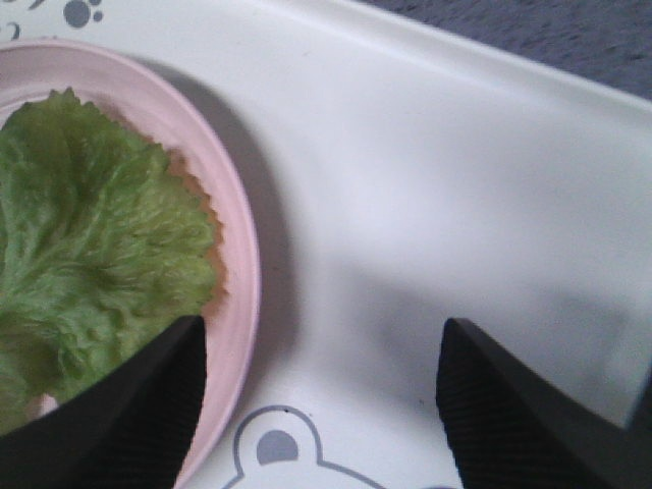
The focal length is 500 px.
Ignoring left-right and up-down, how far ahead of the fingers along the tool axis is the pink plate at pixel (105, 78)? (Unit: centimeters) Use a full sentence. Along the tool axis, the pink plate at pixel (105, 78) sits beyond the tool tip by 13.3 centimeters.
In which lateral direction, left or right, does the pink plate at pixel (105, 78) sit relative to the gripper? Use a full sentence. The pink plate at pixel (105, 78) is positioned to the gripper's left.
